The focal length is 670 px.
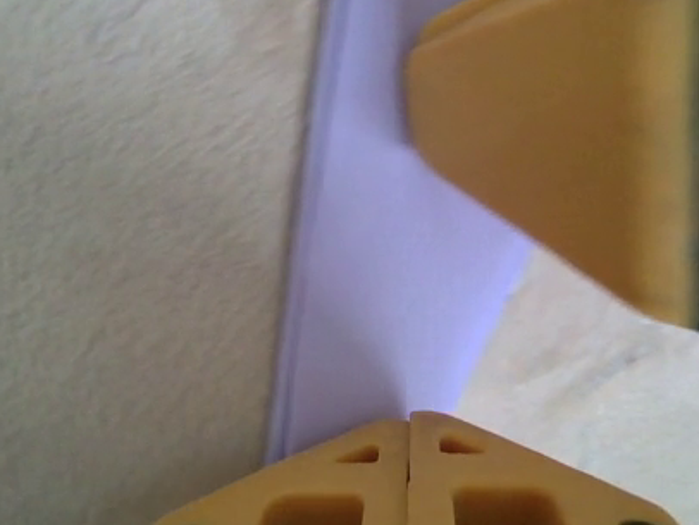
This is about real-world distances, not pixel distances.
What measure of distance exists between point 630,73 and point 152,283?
0.052 m

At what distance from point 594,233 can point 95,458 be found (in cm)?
5.8

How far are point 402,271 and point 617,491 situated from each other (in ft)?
0.127

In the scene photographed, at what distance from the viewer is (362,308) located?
0.300 feet

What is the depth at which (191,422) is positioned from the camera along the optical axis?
0.082 metres

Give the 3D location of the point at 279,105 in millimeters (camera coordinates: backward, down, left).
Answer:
(-76, -18, 8)

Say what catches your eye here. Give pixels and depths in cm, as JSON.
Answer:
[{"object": "paper", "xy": [407, 154], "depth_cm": 8.8}]

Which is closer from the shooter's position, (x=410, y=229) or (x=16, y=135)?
(x=16, y=135)

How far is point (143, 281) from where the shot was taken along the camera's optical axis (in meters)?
0.073

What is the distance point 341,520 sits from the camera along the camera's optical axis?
0.247 ft

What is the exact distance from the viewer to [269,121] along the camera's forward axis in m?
0.076

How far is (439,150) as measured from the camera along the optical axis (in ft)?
0.266

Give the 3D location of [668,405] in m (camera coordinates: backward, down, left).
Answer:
(-0.152, 0.033, -0.073)

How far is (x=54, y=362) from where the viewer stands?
7.1cm

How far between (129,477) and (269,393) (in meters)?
0.018

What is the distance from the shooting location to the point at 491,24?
2.57 inches

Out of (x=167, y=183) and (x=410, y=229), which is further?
(x=410, y=229)
